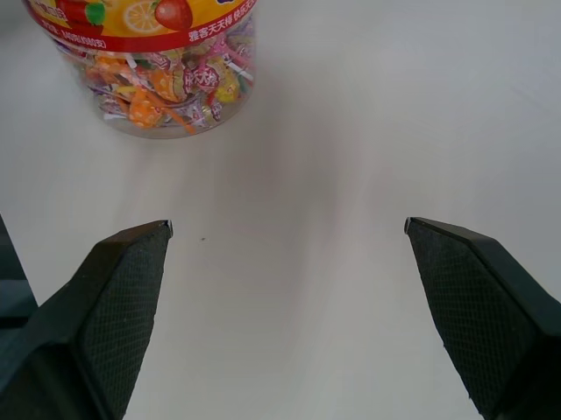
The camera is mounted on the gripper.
### Camera distance of the spot at (230,72)?
A. 11.7 cm
B. 22.6 cm
C. 6.0 cm
D. 3.1 cm
B. 22.6 cm

### At what distance from the camera does the spot at (154,139) appear?
A. 47.4 cm
B. 25.5 cm
B. 25.5 cm

### Tell me which of the spot at (514,297) and the spot at (97,60) is more distant from the lens.
A. the spot at (514,297)
B. the spot at (97,60)
B. the spot at (97,60)

### For this image, determine the depth of the spot at (478,323).
A. 3.7 cm
B. 6.9 cm
B. 6.9 cm

### How far back from the lens is the spot at (240,129)?
A. 25.8 cm
B. 12.3 cm
A. 25.8 cm

### How far is the spot at (478,323) to the spot at (514,297)?
1.1 cm

### What's the camera depth reading for the spot at (113,283)?
A. 6.6 cm
B. 3.0 cm
A. 6.6 cm

### How much is the distance from the spot at (97,60) to the spot at (154,139)?
A. 1.9 cm
B. 2.9 cm
C. 4.6 cm
D. 7.2 cm
D. 7.2 cm

